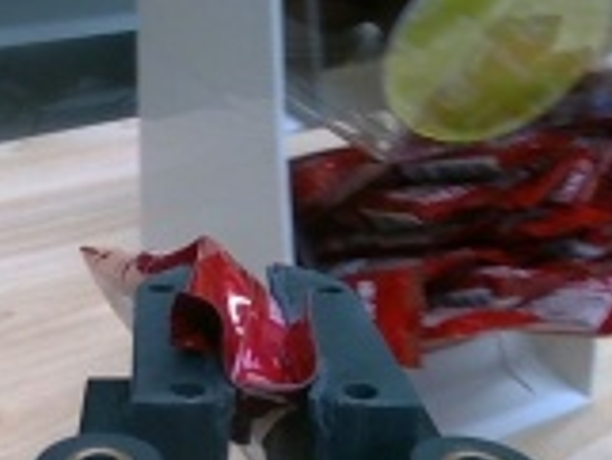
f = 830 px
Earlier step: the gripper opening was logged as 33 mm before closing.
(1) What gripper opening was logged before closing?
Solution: 33 mm
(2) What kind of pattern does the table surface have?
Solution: It has a light wood-grain pattern.
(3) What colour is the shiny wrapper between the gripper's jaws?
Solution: The wrapper is mostly red.
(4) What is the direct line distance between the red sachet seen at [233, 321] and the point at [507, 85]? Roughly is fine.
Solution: Approx. 14 centimetres.
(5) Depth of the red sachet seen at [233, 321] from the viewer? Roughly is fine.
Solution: Approx. 9 centimetres.
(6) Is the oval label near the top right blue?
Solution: No, it's yellow-green.
